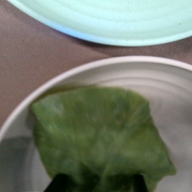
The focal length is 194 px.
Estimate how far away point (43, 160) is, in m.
0.136
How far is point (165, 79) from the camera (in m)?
0.123
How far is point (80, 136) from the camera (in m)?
0.123
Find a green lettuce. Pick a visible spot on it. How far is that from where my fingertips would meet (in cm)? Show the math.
Where the fingertips would meet: at (99, 189), depth ~ 16.4 cm
Green lettuce: at (101, 130), depth ~ 12.5 cm
Forward = object depth - fingertip depth = 12.5 - 16.4 = -3.9 cm
Right of the fingertips ~ 0.3 cm
Down from the fingertips ~ -5.3 cm
Total distance = sqrt(forward**2 + right**2 + down**2) = sqrt((-3.9)**2 + 0.3**2 + (-5.3)**2) = 6.6 cm
